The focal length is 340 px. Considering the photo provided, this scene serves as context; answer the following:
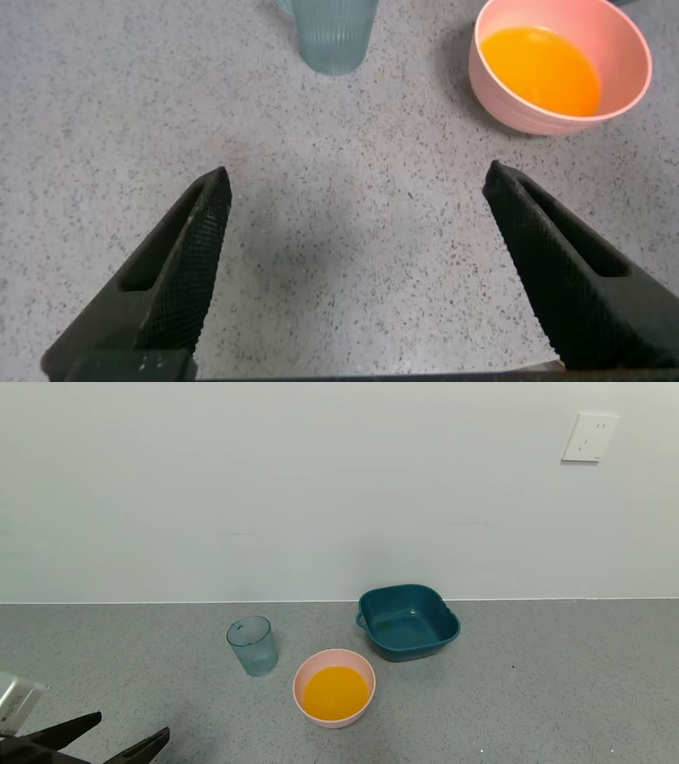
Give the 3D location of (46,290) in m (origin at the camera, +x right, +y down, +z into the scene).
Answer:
(-0.237, 0.083, 0.281)

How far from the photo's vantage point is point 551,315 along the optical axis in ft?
0.30

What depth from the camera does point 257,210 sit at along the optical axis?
12.12 inches

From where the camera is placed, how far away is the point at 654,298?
7.4cm

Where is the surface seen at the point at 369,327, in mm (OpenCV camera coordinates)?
(30, 111, 275)

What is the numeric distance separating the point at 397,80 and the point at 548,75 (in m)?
0.15

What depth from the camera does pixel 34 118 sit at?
1.110ft

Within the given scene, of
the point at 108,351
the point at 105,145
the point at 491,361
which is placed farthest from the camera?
the point at 105,145

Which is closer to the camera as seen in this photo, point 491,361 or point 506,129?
point 491,361

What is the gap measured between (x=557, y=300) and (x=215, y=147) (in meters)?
0.30

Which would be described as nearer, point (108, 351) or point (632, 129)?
point (108, 351)

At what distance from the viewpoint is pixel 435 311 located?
0.28 meters

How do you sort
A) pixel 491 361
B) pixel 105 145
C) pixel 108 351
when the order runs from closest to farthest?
pixel 108 351 → pixel 491 361 → pixel 105 145

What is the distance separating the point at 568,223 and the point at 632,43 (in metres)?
0.31

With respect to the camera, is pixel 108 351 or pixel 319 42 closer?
pixel 108 351

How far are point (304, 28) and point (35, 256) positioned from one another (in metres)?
0.31

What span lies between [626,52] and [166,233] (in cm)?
38.8

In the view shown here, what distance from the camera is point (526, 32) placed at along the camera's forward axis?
13.34 inches

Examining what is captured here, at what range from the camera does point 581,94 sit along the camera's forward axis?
32.3 cm

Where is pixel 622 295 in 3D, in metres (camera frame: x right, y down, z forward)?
(0.064, 0.023, 0.075)

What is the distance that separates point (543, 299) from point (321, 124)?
0.27m

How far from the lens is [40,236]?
29.6cm

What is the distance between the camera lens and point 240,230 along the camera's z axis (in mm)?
301
